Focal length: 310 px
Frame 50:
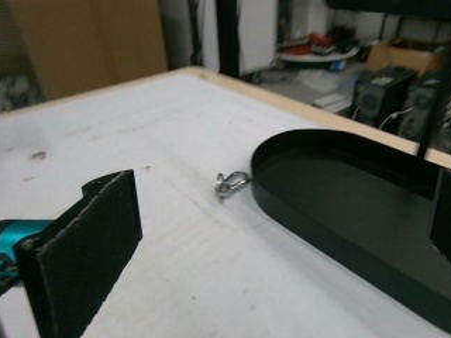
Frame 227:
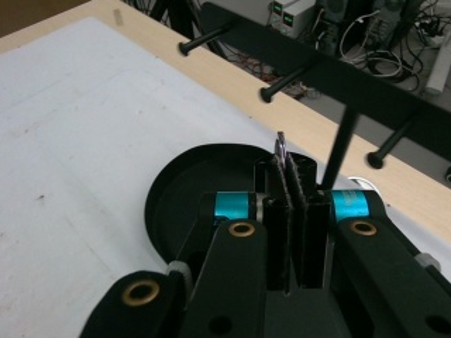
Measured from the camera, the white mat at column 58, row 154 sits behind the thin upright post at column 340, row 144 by 6.9 in.
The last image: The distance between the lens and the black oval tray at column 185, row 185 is 13.7 in.
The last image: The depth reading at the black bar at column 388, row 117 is 6.3 in.
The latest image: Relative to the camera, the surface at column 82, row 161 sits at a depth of 14.9 in.
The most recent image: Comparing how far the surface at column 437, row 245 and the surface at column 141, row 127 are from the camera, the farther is the surface at column 141, row 127.
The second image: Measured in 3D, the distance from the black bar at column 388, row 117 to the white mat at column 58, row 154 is 14.5 in.
